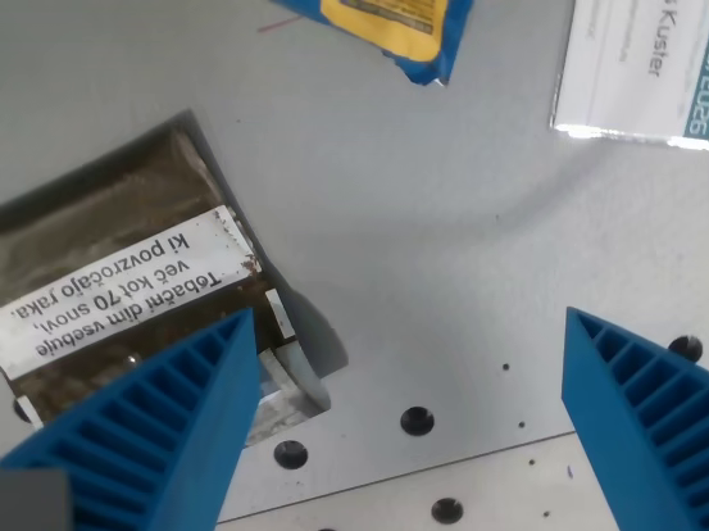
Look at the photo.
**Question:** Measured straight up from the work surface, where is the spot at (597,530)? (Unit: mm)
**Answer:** 0 mm

